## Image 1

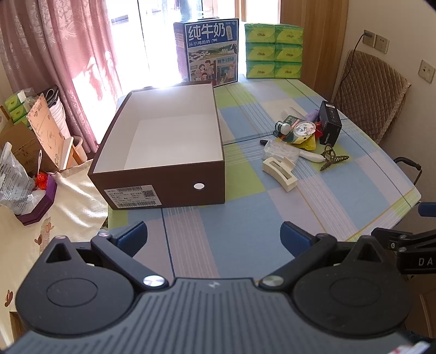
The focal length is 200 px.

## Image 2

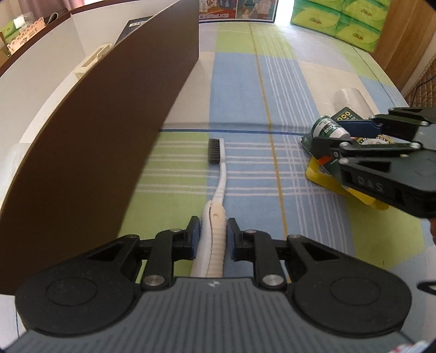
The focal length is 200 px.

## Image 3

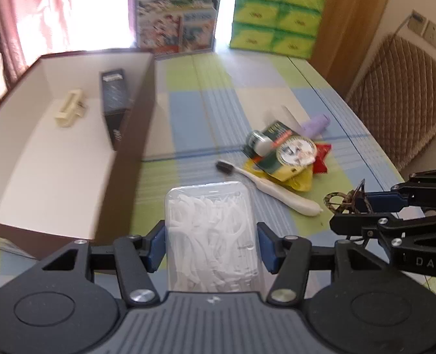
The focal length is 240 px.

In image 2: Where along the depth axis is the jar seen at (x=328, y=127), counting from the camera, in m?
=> Approx. 0.177 m
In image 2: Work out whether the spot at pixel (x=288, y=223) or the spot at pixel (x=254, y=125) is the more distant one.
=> The spot at pixel (x=254, y=125)
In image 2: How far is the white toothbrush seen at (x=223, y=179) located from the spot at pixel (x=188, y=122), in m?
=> Approx. 0.087 m
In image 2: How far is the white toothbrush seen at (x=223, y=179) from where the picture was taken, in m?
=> Approx. 0.188 m
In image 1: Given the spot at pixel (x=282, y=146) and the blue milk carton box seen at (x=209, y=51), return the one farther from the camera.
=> The blue milk carton box seen at (x=209, y=51)
